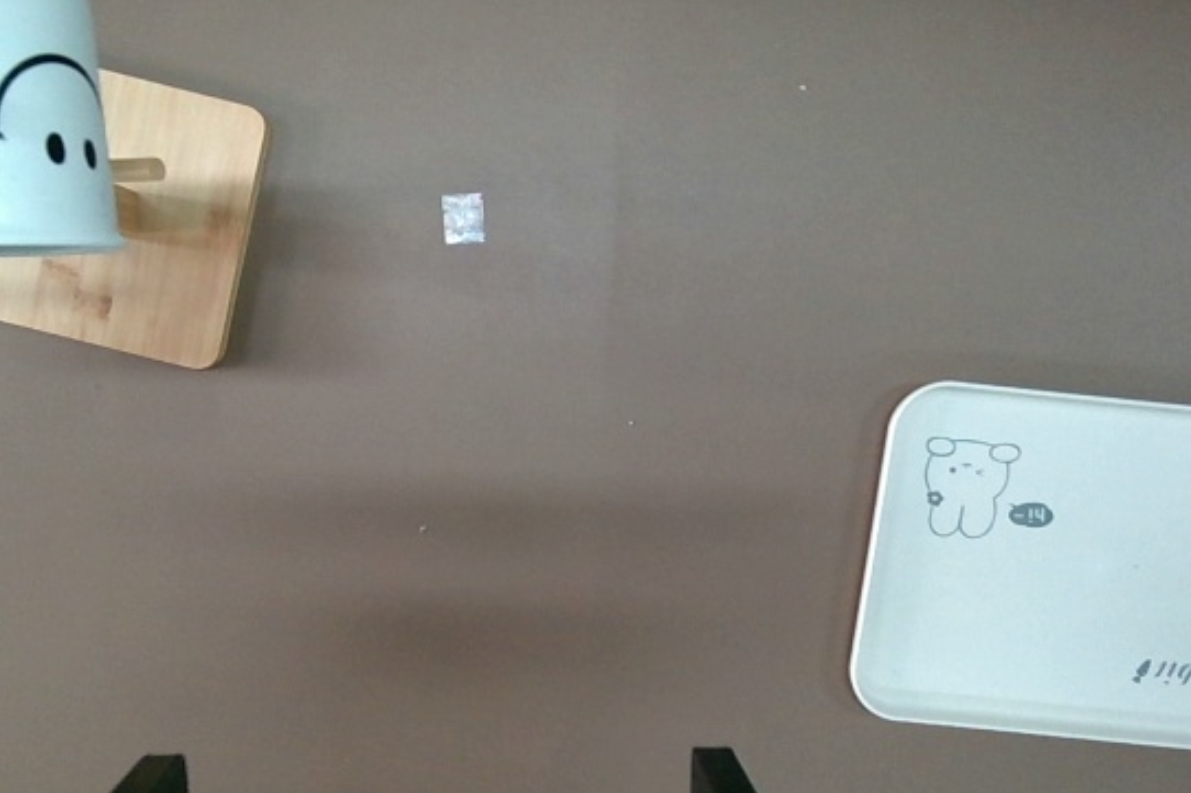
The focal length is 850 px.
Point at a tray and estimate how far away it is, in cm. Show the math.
Position in the image: (1027, 605)
Edges: (1020, 730), (1053, 393)
Apparent span = √((1053 − 1020)² + (730 − 393)²) = 339 px
Physical span ≈ 21.9 cm
Distance = focal length × physical span ÷ apparent span = 850 × 21.9 ÷ 339 = 54.9 cm
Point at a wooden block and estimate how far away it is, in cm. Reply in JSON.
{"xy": [152, 297], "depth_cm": 51.5}
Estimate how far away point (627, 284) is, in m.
0.52
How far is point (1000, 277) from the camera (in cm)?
51.7
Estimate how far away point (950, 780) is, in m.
0.56
